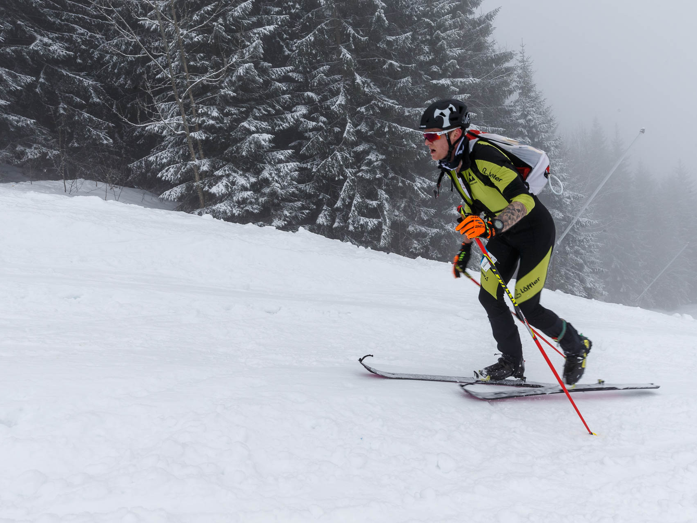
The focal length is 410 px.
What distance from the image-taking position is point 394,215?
17.0 m

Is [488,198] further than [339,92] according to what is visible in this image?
No

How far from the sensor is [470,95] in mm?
21088

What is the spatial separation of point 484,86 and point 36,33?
2056cm

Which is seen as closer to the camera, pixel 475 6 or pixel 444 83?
pixel 444 83

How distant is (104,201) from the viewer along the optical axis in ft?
29.8

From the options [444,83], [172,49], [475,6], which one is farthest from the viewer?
[475,6]

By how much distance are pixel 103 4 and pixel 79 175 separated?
6907 mm

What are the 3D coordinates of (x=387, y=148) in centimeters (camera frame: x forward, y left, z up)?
(1688, -159, 468)

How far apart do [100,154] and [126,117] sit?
1.97 meters

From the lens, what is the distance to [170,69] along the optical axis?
14116mm

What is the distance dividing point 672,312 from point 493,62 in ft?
134

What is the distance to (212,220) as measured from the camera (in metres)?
10.00

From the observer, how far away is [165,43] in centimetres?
1430

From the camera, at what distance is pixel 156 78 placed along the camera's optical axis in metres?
14.5

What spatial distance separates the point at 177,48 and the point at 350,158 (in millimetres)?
7384

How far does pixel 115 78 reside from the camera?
17364 millimetres

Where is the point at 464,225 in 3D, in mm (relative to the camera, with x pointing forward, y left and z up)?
(3085, -863, 274)

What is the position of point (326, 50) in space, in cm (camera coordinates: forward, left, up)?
(1657, 90, 860)

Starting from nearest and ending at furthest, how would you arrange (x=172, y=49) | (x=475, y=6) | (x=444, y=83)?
(x=172, y=49) → (x=444, y=83) → (x=475, y=6)

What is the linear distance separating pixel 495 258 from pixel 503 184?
857 millimetres

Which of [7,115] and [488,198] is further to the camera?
[7,115]

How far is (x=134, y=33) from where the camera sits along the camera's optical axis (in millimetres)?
14878
